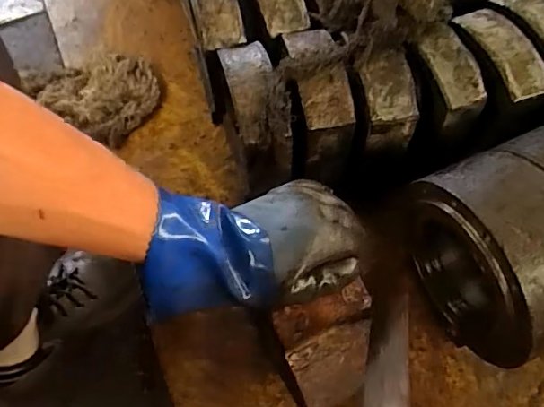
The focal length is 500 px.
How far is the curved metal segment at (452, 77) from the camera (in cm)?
62.9
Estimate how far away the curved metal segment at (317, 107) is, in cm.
66.4
